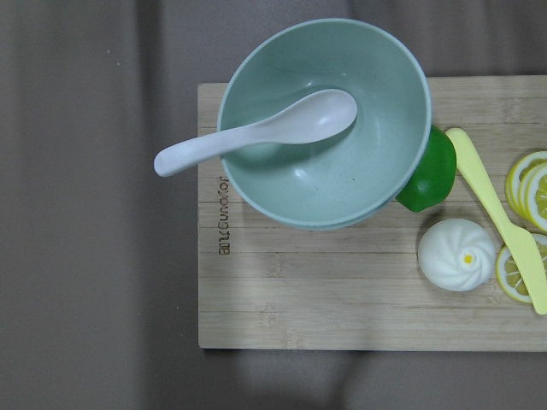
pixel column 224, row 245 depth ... 35.2 centimeters
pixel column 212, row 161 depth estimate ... 35.4 centimeters
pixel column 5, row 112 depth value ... 38.1 centimeters
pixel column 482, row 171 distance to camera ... 33.4 centimeters
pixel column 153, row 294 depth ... 36.7 centimeters
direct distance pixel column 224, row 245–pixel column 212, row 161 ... 7.6 centimeters
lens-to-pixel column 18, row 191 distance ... 37.8 centimeters
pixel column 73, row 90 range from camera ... 37.7 centimeters
